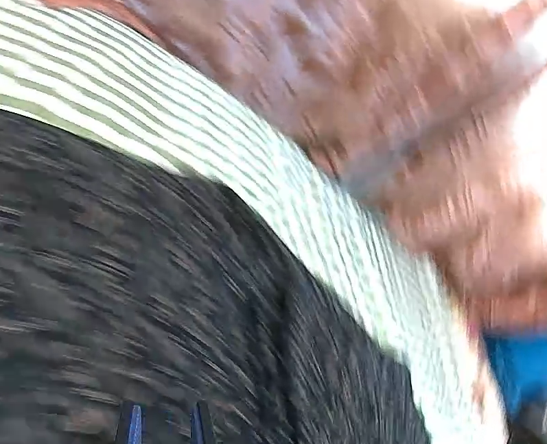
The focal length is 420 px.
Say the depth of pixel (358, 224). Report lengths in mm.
610 mm
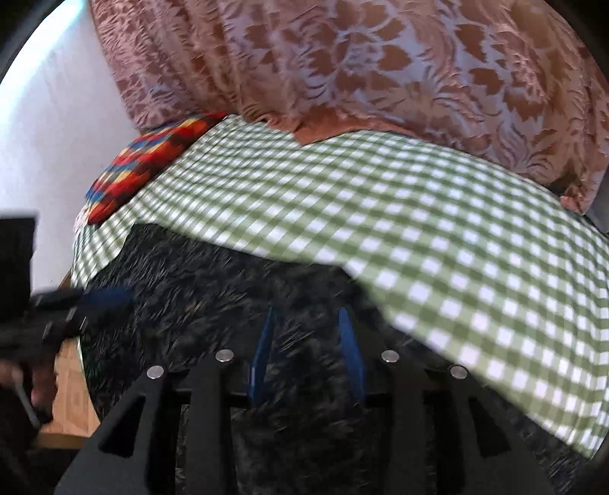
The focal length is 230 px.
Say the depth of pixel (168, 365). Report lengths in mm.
146 mm
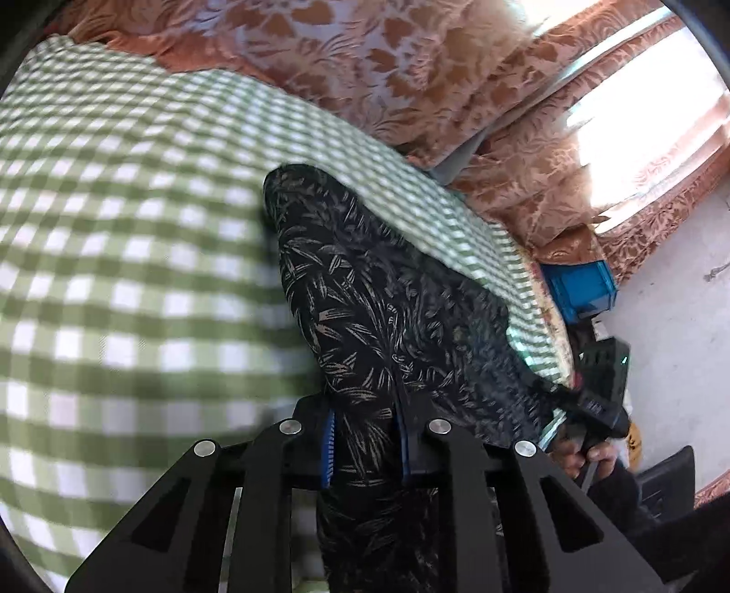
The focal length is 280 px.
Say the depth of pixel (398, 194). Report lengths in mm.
370 mm
